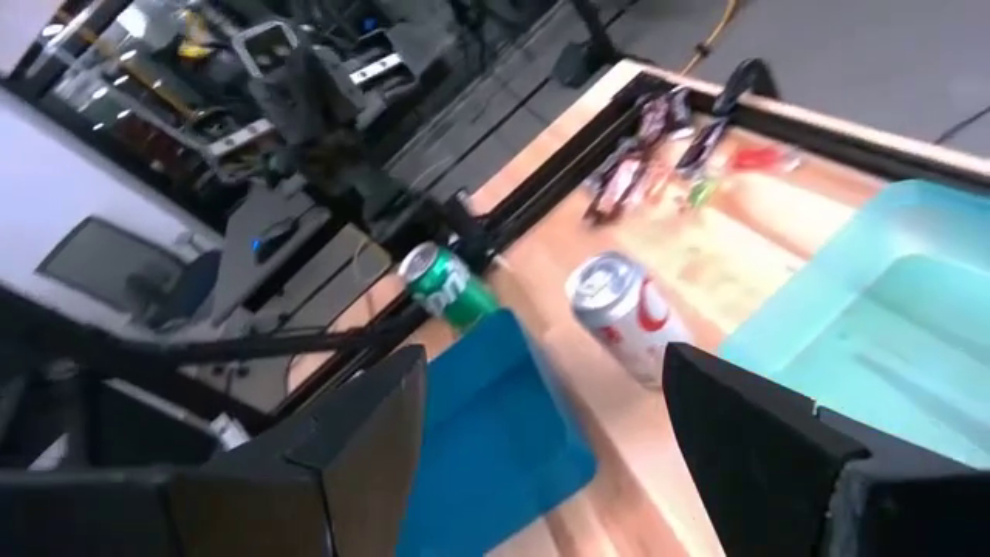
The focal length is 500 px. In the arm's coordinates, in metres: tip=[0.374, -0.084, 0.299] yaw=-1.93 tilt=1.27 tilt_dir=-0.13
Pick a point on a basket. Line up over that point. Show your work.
Basket: at (882, 294)
Where the gripper would land: below the image
Offset right in the image ~ 0.120 m
Offset up in the image ~ 0.199 m
Image right, in the arm's axes = (cos(yaw), sin(yaw)) = (cos(-1.93), sin(-1.93)) = (-0.352, -0.936)
Image up, in the arm's axes = (-sin(yaw), cos(yaw)) = (0.936, -0.352)
Move = offset right * image right + offset up * image up = 0.120 * (-0.352, -0.936) + 0.199 * (0.936, -0.352) = (0.144, -0.182) m
Goal = tip + move = (0.374, -0.084) + (0.144, -0.182) = (0.518, -0.266) m
Distance to move = sqrt(0.144**2 + (-0.182)**2) = 0.232 m
Lined up to begin with (within 0.02 m)? 0.232 >= 0.02, so no
